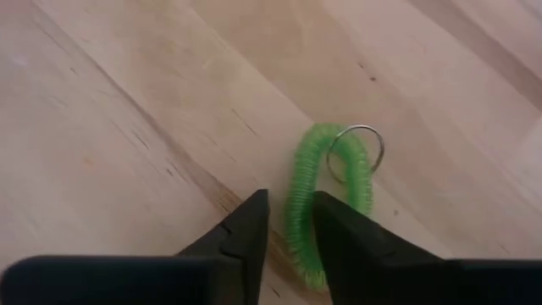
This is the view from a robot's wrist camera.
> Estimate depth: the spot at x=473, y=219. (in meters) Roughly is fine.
0.11 meters.
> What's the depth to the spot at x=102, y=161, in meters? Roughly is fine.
0.11 meters.
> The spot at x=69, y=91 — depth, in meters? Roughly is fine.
0.11 meters.
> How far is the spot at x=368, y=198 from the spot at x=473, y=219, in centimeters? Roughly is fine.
5 centimeters.
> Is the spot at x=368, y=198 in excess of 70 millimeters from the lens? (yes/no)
Yes.
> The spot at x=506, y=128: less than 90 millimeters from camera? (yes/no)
No.
